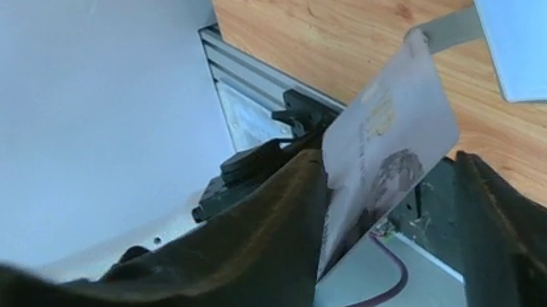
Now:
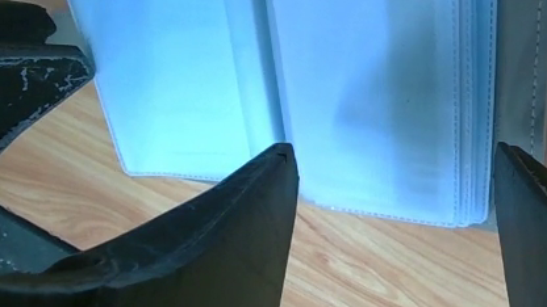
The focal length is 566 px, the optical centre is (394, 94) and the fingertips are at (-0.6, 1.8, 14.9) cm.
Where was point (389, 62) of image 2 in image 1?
out of view
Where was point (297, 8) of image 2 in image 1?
out of view
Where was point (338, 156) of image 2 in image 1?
out of view
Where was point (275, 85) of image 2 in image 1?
out of view
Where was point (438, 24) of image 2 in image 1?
out of view
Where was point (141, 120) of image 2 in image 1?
[516, 67]
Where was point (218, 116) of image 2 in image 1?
out of view
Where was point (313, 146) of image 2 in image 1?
out of view
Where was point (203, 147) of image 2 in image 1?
out of view
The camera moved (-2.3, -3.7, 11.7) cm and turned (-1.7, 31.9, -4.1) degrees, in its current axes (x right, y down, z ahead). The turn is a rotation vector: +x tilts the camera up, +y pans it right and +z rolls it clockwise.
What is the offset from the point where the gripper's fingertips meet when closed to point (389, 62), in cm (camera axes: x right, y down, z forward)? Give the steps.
In image 1: out of view, so can't triangulate
Depth ≈ 15.2 cm
Right of the camera = (x - centre x) × depth / focal length = (389 - 394) × 15.2 / 566 = -0.1 cm
Down from the camera = (y - centre y) × depth / focal length = (62 - 94) × 15.2 / 566 = -0.9 cm
Offset = (right, down, depth) - fingertips = (-0.1, -0.9, 15.2) - (-0.6, 1.8, 14.9) = (0.5, -2.7, 0.3) cm
Between the fingers? no
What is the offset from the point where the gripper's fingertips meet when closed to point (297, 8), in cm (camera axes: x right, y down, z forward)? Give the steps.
In image 1: out of view, so can't triangulate
Depth ≈ 15.5 cm
Right of the camera = (x - centre x) × depth / focal length = (297 - 394) × 15.5 / 566 = -2.7 cm
Down from the camera = (y - centre y) × depth / focal length = (8 - 94) × 15.5 / 566 = -2.4 cm
Offset = (right, down, depth) - fingertips = (-2.7, -2.4, 15.5) - (-0.6, 1.8, 14.9) = (-2.1, -4.2, 0.6) cm
Between the fingers? no
